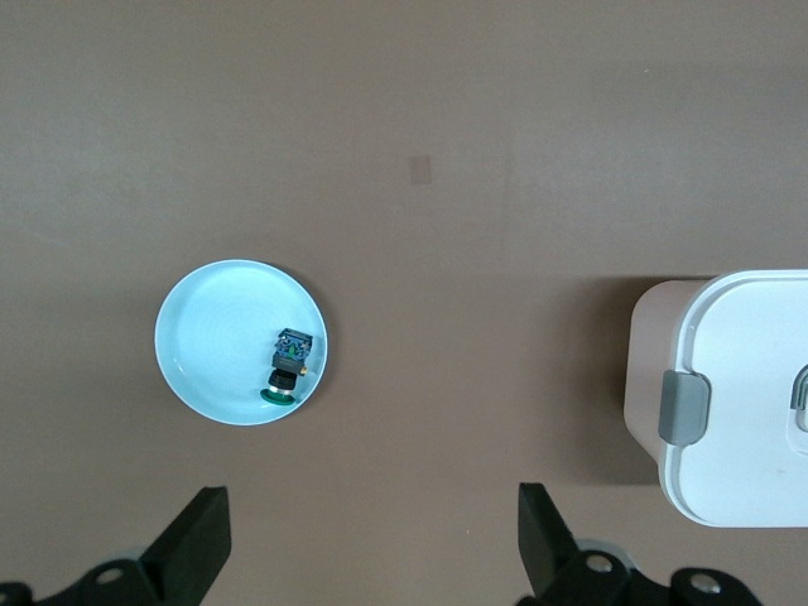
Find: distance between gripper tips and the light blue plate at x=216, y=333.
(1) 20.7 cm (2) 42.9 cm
2

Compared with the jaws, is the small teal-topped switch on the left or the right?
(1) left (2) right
1

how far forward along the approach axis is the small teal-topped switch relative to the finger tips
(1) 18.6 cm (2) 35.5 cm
2

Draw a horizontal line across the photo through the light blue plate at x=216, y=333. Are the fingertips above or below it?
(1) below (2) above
1

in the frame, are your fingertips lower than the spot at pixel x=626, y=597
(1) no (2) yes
1

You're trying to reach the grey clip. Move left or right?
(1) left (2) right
2

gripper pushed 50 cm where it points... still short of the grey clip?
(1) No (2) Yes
1

